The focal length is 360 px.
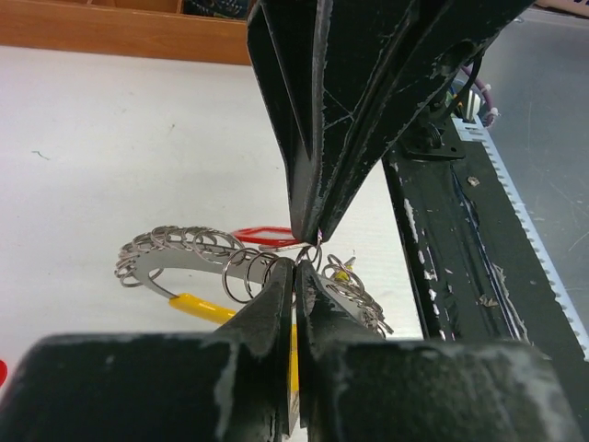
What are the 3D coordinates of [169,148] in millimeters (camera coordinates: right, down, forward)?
(-118, -65, 323)

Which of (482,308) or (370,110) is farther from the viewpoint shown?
(482,308)

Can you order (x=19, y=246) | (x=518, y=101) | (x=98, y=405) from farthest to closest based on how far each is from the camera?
(x=518, y=101) → (x=19, y=246) → (x=98, y=405)

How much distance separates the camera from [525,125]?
1.414 ft

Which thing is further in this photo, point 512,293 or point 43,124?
point 43,124

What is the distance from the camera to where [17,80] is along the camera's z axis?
0.340 metres

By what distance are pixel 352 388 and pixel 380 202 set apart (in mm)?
308

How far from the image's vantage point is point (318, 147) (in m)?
0.097

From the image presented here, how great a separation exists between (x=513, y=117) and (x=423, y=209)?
0.216m

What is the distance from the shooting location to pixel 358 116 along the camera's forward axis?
9.1 centimetres

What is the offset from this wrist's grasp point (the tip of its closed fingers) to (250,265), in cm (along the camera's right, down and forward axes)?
(-1.8, -0.1, -0.2)

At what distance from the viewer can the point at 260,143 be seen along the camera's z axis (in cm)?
34.6

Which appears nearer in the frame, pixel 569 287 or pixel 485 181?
pixel 569 287

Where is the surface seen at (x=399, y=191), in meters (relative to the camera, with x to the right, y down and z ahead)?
(0.094, -0.027, 0.340)

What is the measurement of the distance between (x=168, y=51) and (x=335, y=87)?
1.216ft

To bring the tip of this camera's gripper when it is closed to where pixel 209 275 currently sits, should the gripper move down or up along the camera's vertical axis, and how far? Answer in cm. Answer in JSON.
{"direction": "down", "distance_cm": 2.1}

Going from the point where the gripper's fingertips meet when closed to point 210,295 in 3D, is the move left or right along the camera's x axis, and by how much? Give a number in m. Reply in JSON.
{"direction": "left", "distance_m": 0.061}

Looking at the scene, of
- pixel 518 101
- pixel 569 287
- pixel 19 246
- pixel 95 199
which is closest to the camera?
pixel 19 246

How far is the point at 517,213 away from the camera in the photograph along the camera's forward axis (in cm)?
34.5

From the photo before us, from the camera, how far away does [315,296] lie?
102mm

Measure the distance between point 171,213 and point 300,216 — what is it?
192 millimetres

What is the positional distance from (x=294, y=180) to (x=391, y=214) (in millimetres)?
213

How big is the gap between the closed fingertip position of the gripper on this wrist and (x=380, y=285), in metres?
0.151

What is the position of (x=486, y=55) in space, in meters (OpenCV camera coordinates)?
(0.269, -0.238, 0.513)

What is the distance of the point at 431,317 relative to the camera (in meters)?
0.272

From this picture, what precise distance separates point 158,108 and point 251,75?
0.111 m

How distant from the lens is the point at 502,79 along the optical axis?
1.588ft
